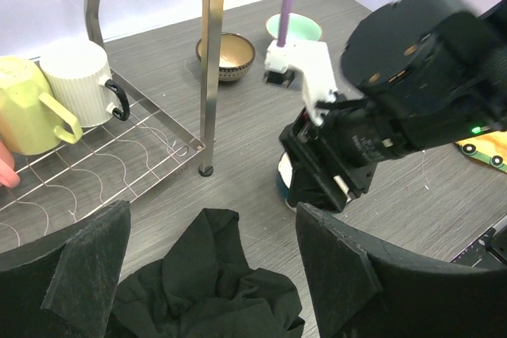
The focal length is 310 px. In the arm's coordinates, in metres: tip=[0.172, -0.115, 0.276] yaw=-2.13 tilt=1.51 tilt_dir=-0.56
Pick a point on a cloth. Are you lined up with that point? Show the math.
Cloth: pixel (196, 295)
Where the gripper would land if it went straight down: (203, 300)
Gap right in the image ≈ -0.007 m
Gap up in the image ≈ 0.012 m
Image right, in the arm's axes = (cos(yaw), sin(yaw)) = (cos(-2.13), sin(-2.13)) = (-0.531, -0.848)
Image up, in the arm's axes = (-sin(yaw), cos(yaw)) = (0.848, -0.531)
Move = gap right × image right + gap up × image up = -0.007 × (-0.531, -0.848) + 0.012 × (0.848, -0.531) = (0.014, 0.000) m
Goal = tip + move = (0.172, -0.115) + (0.014, 0.000) = (0.186, -0.115) m
Length of the move = √(0.014² + 0.000²) = 0.014 m
Lined up (within 0.02 m)? 0.014 < 0.02, so yes
